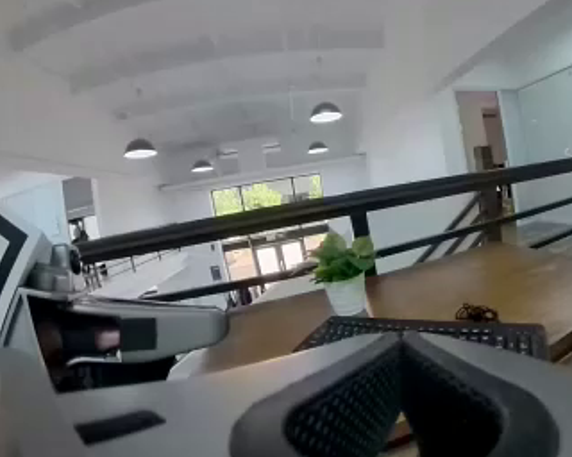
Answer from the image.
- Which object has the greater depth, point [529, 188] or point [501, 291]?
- Farther: point [529, 188]
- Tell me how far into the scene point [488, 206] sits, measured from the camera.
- Somewhere near 2.240m.
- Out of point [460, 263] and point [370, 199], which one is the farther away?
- Point [370, 199] is further away.
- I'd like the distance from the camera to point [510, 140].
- 3.049m, roughly.
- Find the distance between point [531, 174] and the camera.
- Around 0.853m.
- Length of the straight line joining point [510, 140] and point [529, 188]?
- Around 0.856m, point to point.
